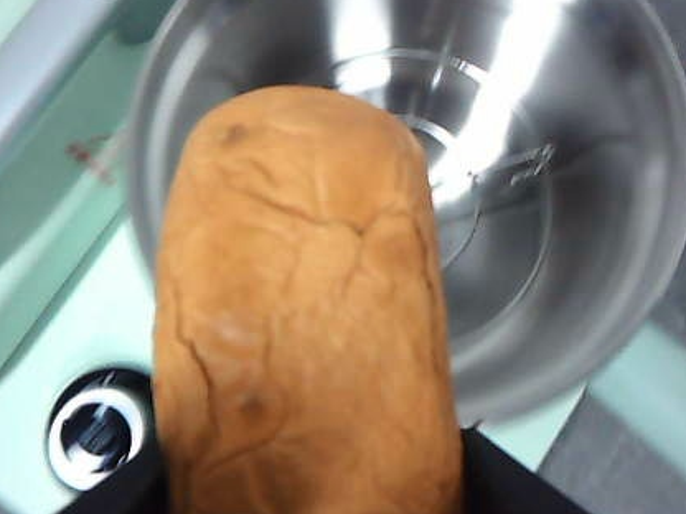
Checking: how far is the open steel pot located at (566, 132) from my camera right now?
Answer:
24.0 cm
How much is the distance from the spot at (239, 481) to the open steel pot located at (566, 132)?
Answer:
18.0 cm
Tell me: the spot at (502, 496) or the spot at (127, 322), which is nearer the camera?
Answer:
The spot at (502, 496)
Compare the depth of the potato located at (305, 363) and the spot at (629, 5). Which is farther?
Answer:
The spot at (629, 5)
